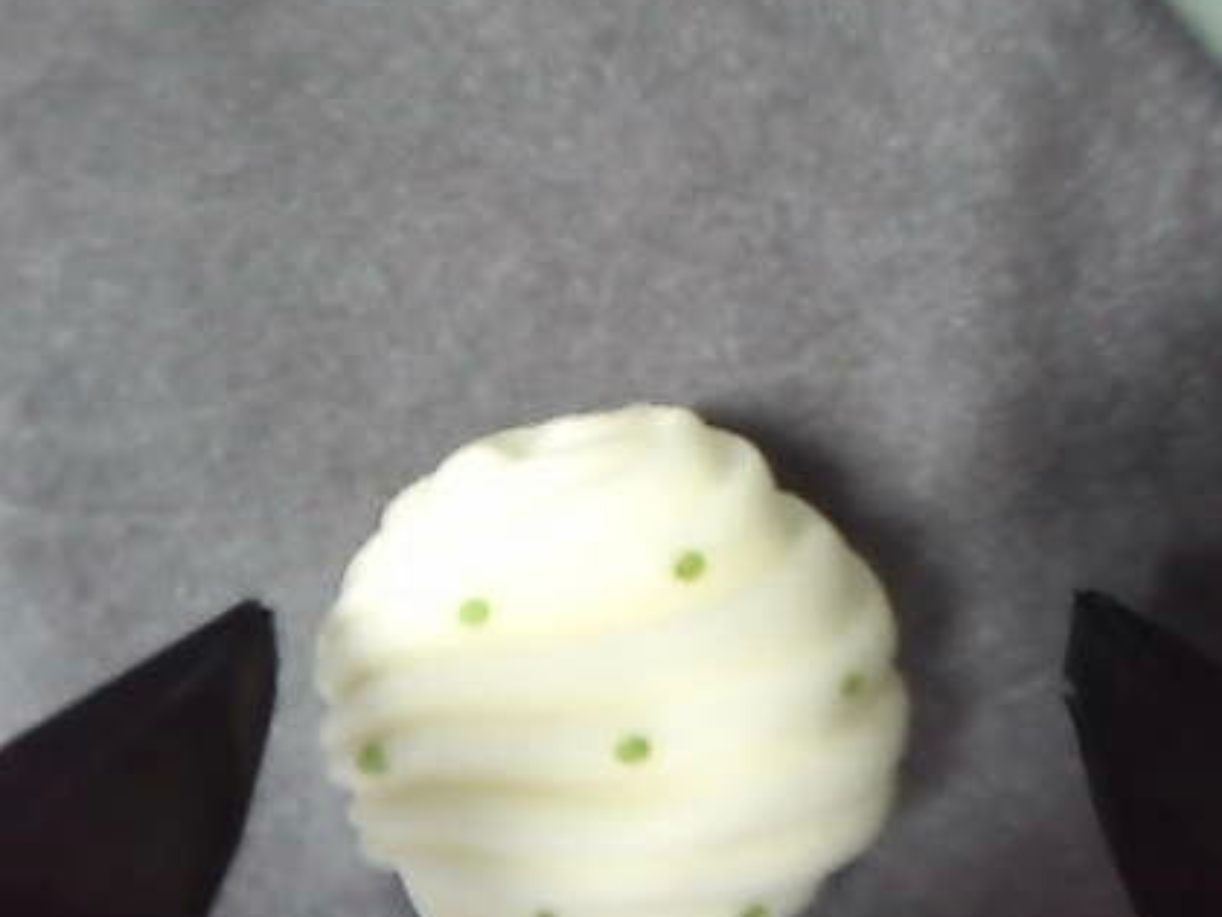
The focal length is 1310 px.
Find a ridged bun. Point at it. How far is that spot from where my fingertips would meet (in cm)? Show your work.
Where the fingertips would meet: pixel (679, 642), depth ≈ 12.3 cm
Ridged bun: pixel (615, 726), depth ≈ 11.3 cm
Ahead = object depth − fingertip depth = 11.3 − 12.3 = -1.0 cm
Right of the fingertips ≈ -0.6 cm
Down from the fingertips ≈ 0.5 cm
Distance = √(ahead² + right² + down²) = √((-1.0)² + (-0.6)² + 0.5²) = 1.3 cm
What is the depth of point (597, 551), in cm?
11.7
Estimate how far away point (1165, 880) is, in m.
0.102
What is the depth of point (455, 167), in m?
0.154
